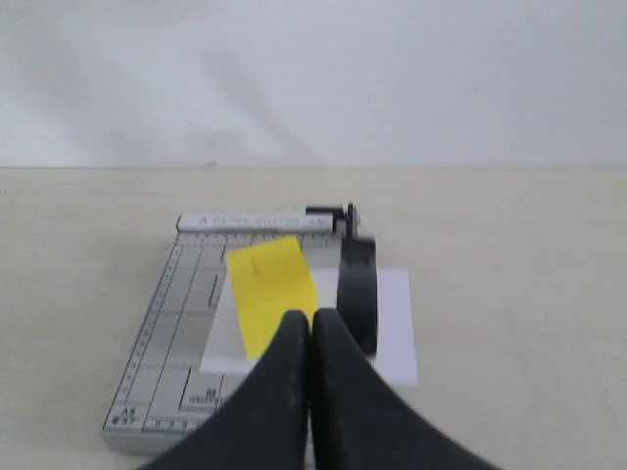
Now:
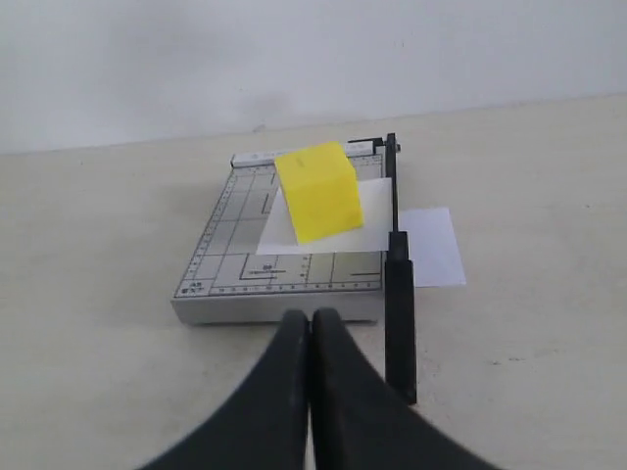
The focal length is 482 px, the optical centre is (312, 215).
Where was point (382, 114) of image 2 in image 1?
[345, 162]
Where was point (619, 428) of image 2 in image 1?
out of view
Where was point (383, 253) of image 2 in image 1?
hidden
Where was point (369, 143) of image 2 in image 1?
[329, 218]
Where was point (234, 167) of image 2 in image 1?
[180, 232]
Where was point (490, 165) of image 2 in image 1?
[455, 248]
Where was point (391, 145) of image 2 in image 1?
[351, 220]
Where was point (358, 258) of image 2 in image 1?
hidden
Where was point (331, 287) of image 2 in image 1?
hidden
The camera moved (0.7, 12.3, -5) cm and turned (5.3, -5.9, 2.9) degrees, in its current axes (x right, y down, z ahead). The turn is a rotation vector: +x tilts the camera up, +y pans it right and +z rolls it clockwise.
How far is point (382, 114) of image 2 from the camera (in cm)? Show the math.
Match in image 1: (345, 162)
Lens distortion: small
With the camera's turn undone = (345, 162) rotated by (-5.3, 5.9, -2.9) degrees = (393, 204)
Disparity in y = 204 - 114 = 90 px
Pixels from centre = 204 - 215 = -11 px
Depth = (focal length * move down - pixels from centre * move ahead) / disparity = (482 * 12.3 - (-11) * (-5)) / 90 = (5928.6 - 55) / 90 = 5873.6 / 90 = 65.3 cm
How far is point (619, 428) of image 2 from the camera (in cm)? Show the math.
Match in image 1: out of view, so can't triangulate
Depth ~ 28.8 cm
